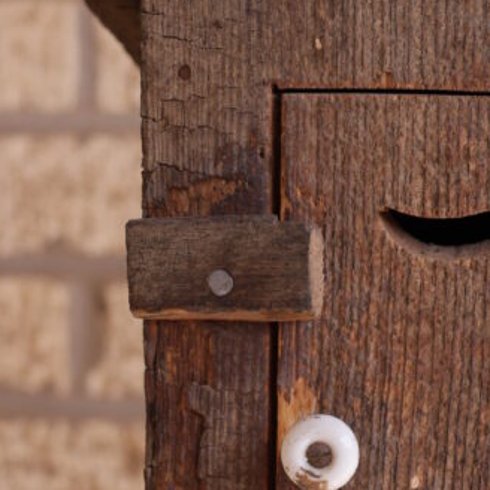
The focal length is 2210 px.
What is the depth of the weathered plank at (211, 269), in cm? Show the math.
Endpoints: (126, 267), (323, 267)
Physical size ≈ 4.9 cm
Size in the image = 323 - 126 = 197 px
Depth = focal length * physical size / size in the image = 2210 * 4.9 / 197 = 55.0 cm
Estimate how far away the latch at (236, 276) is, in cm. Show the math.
Endpoints: (126, 269), (323, 269)
Physical size ≈ 4.9 cm
Size in the image = 323 - 126 = 197 px
Depth = focal length * physical size / size in the image = 2210 * 4.9 / 197 = 55.0 cm
